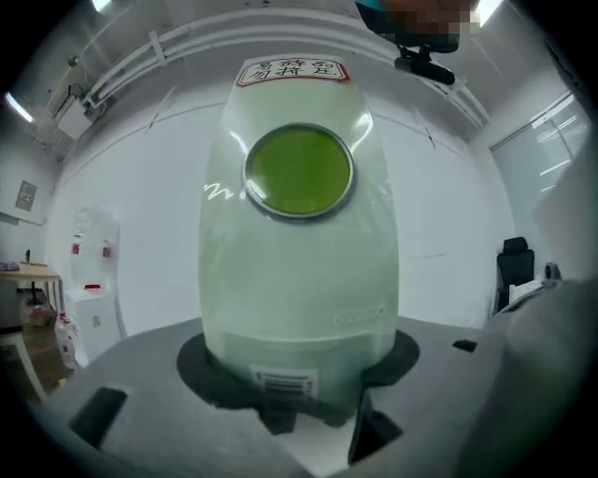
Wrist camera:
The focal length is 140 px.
closest to cam between the spot at column 411, row 181 and the spot at column 177, row 165?

The spot at column 177, row 165, by the look of it.

What's the depth of the spot at column 407, row 241 in this frame (metres)? A rough figure will do.

Around 0.65 metres.

Please report the distance between the lens and the spot at column 416, row 278. [metres] A rough figure will do.

Close to 0.62 metres.

Is it more than 1 metre from the camera to the spot at column 425, row 255? (yes/no)

no

At what distance from the camera does the spot at column 178, row 275 appear (metres)? A rough figure will do.

That's 0.52 metres.

Could you estimate how far the spot at column 406, row 223 is from the camera (metres)? A rough figure will do.

The depth is 0.67 metres.

need distance the spot at column 425, row 255 to the spot at column 406, row 223
[metres] A rough figure will do.

I'd say 0.23 metres.

